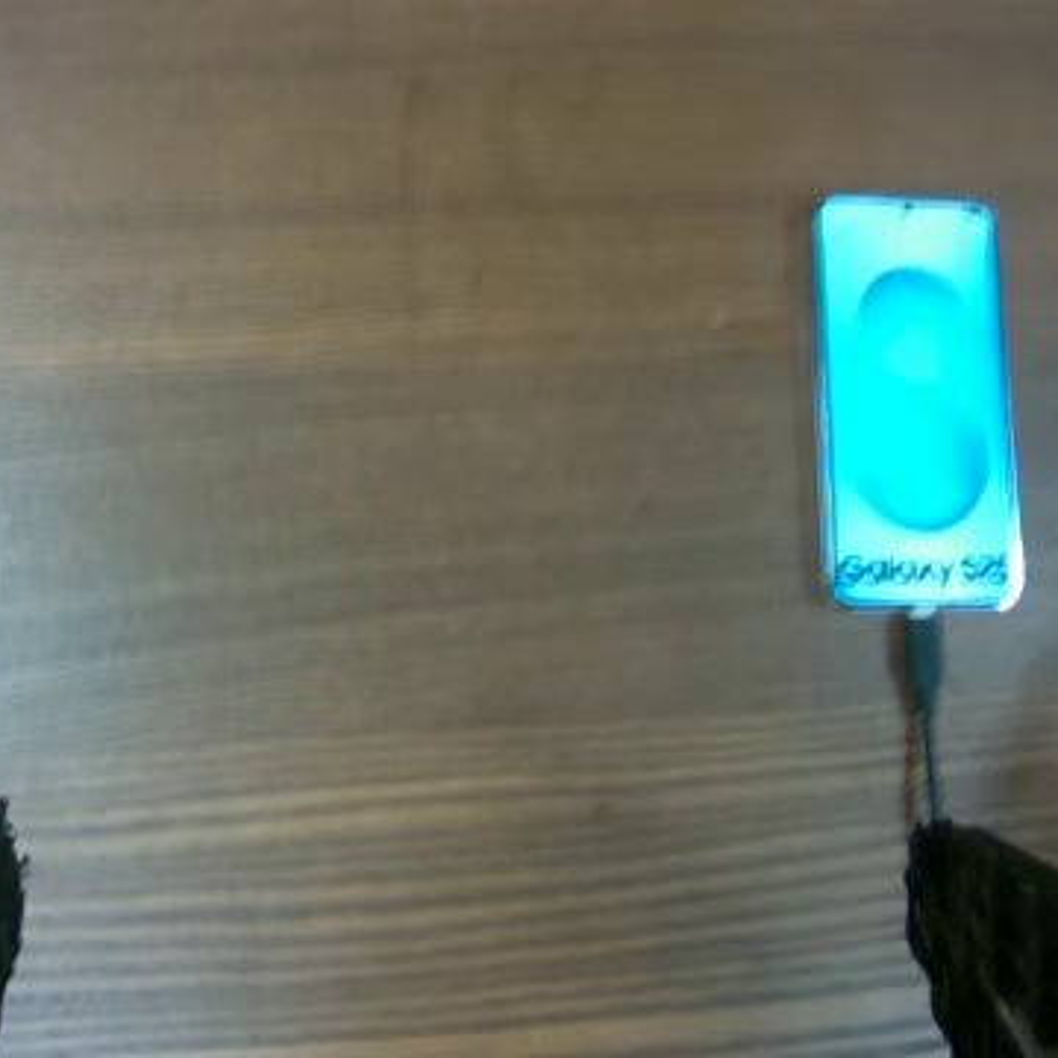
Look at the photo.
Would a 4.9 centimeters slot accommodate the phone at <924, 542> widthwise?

No

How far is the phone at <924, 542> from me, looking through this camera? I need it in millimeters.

326 millimeters

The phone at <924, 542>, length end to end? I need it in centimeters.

14.5 centimeters

